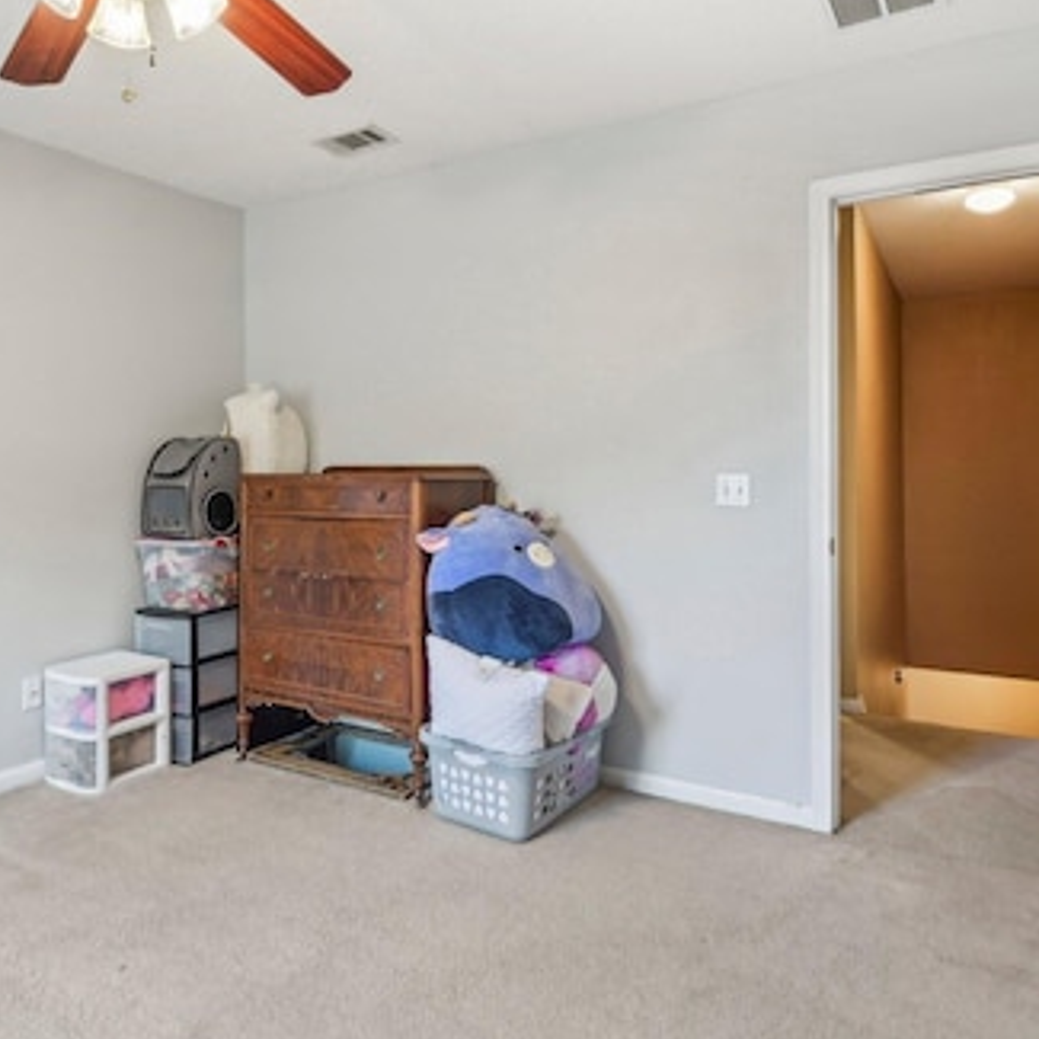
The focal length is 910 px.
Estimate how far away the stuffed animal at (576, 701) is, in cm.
309.7
